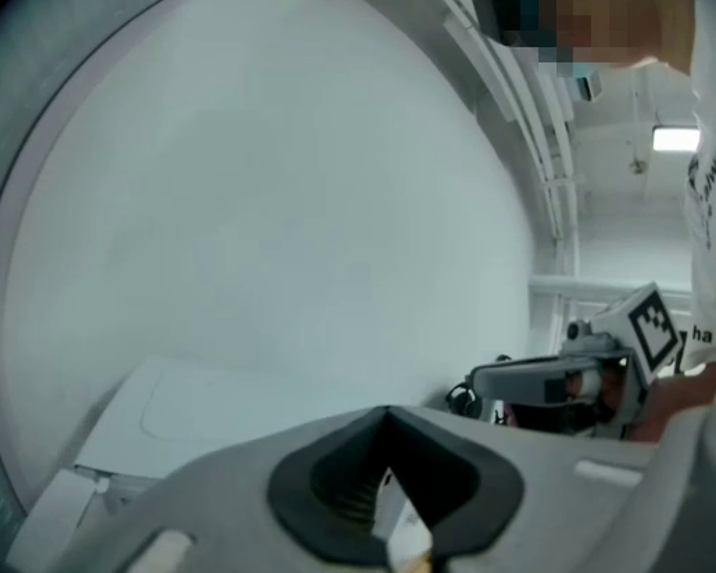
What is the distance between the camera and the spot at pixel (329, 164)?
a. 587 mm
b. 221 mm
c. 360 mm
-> a.
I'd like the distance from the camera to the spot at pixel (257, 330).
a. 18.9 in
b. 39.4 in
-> a.
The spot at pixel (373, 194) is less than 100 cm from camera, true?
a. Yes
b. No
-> a.
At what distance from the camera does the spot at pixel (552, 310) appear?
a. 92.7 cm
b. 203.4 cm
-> b.
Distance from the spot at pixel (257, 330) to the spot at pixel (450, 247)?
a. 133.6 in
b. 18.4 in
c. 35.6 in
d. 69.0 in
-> c.
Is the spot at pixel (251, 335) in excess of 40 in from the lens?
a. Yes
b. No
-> b.
